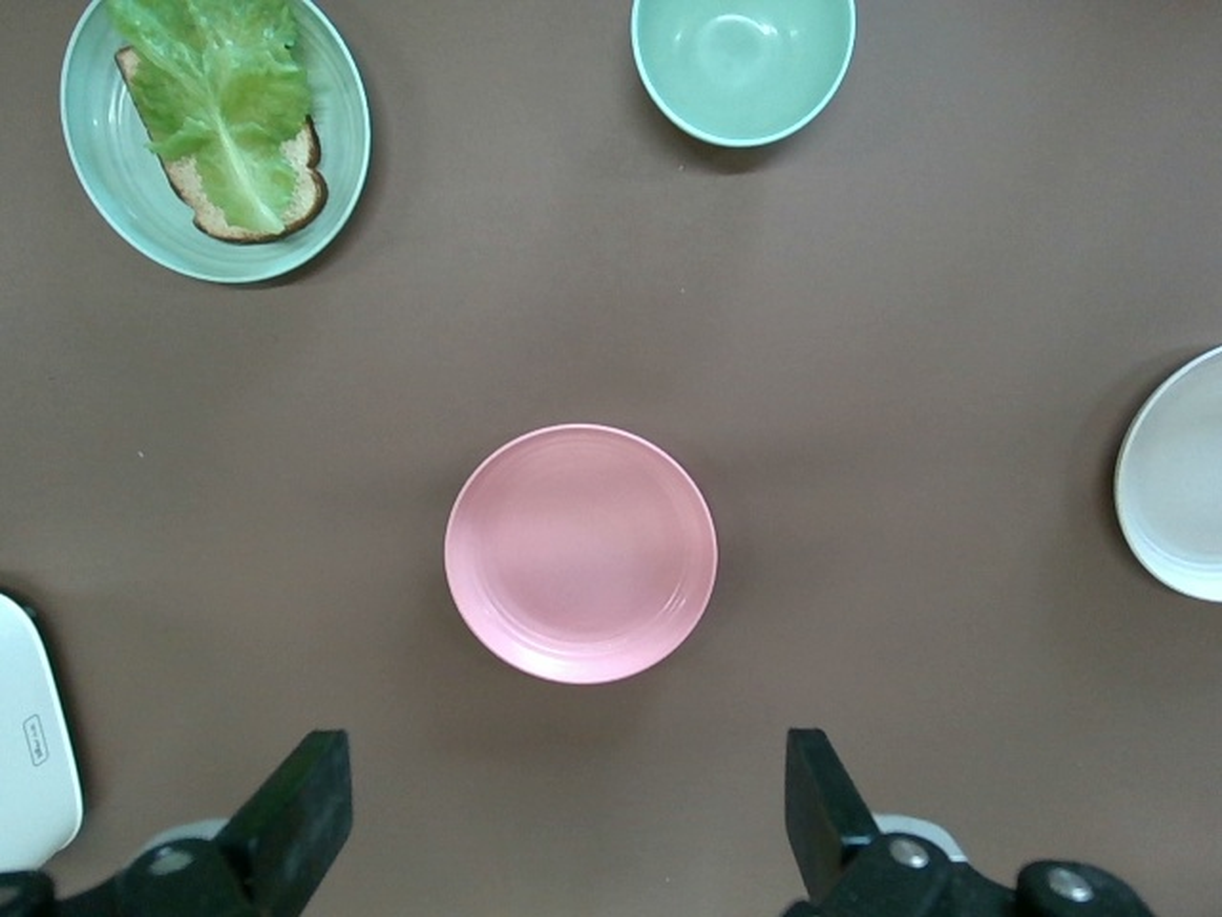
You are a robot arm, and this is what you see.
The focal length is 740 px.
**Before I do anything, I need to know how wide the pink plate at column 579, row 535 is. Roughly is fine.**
Approximately 20 centimeters

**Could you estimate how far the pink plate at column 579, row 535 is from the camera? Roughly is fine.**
Approximately 56 centimeters

